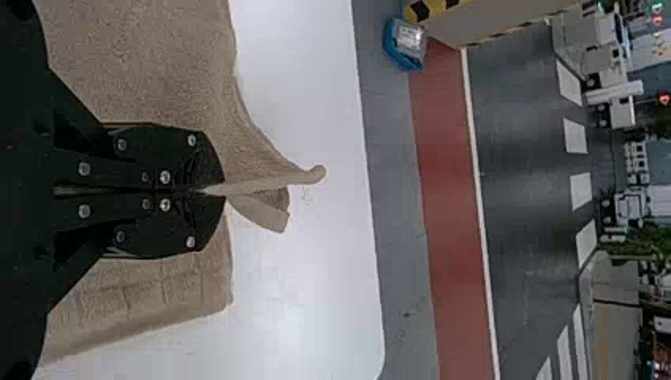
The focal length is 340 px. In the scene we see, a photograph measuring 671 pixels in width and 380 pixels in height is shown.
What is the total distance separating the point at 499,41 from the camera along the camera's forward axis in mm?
3600

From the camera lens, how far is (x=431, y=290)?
223.9cm

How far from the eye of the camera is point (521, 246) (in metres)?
3.547

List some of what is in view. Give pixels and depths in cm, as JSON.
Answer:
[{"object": "towel", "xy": [151, 64], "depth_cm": 27.2}]

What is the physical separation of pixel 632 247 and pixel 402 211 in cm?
705.5

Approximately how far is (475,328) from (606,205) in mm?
6923

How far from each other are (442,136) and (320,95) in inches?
87.15

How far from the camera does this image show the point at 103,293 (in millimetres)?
236

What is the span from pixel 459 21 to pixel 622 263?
25.049 feet

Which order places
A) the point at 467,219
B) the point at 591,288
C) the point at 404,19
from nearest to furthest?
the point at 404,19
the point at 467,219
the point at 591,288

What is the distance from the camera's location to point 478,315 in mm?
2711

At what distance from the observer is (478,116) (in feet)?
9.912

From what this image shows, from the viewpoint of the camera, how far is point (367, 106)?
1896 millimetres

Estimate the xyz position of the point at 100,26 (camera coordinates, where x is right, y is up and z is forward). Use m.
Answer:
(-0.177, 0.120, 0.252)

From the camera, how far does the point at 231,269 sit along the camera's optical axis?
0.317 metres

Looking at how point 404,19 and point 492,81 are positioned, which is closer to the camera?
point 404,19

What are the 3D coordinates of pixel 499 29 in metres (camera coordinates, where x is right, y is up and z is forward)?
(1.097, 1.101, 2.357)

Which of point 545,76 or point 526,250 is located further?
point 545,76
